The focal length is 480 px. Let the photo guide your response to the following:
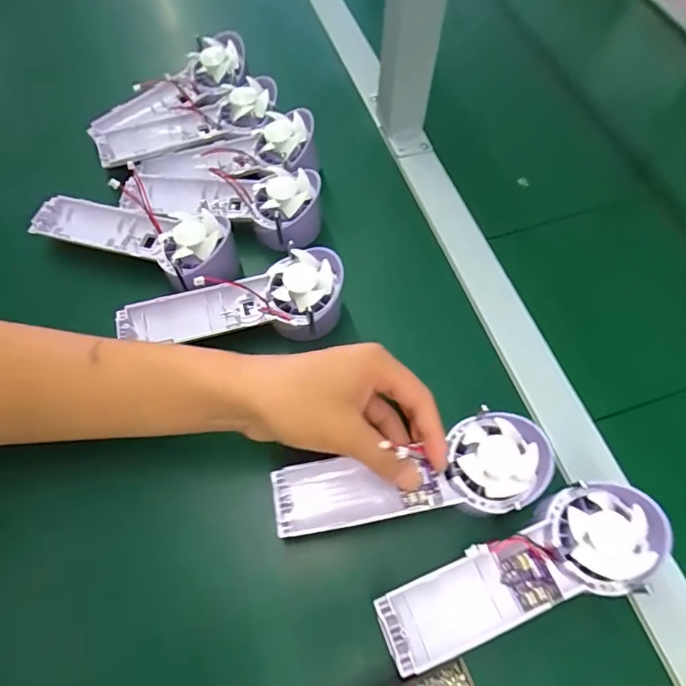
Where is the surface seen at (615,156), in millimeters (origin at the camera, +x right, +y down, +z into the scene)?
(389, -267, 680)

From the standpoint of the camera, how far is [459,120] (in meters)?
0.565

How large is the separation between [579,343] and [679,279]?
12.9 cm

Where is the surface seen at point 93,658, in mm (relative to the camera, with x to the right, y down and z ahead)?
(-215, 273, 412)

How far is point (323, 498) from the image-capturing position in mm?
311

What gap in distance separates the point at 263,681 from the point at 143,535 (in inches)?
6.77

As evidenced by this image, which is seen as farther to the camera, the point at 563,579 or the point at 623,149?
the point at 623,149

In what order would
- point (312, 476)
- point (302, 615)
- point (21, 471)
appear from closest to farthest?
point (312, 476), point (21, 471), point (302, 615)

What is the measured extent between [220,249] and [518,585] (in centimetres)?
30.9

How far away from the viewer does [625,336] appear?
0.596m

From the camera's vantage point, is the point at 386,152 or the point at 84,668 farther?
the point at 386,152

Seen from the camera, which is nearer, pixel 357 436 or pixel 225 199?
pixel 357 436

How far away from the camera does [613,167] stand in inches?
27.18

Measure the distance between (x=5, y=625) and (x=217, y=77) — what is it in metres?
0.534

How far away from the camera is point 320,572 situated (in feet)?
1.461

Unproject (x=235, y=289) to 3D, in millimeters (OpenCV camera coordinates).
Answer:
(-85, -42, 376)

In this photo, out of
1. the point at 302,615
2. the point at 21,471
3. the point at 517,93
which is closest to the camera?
the point at 21,471

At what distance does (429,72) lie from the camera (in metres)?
0.472

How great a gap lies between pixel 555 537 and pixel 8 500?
40.8 centimetres

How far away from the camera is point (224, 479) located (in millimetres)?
422

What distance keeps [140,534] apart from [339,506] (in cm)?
21.6

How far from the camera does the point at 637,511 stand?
0.293 metres

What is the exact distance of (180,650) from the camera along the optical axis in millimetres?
427
